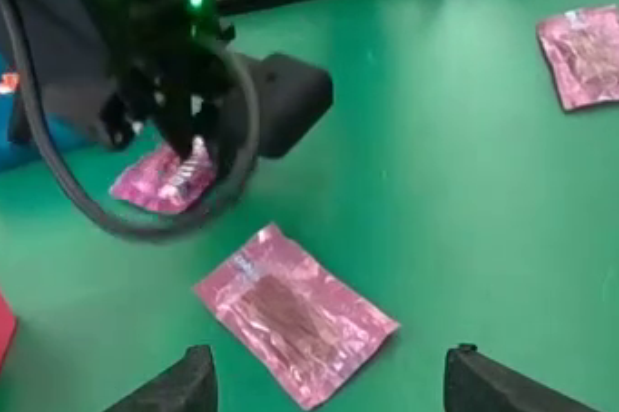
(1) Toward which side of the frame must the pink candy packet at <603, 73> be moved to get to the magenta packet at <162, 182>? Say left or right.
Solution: left
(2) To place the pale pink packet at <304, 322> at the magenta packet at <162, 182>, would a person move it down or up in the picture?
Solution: up
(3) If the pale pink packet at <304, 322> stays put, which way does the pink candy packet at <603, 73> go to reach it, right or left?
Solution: left
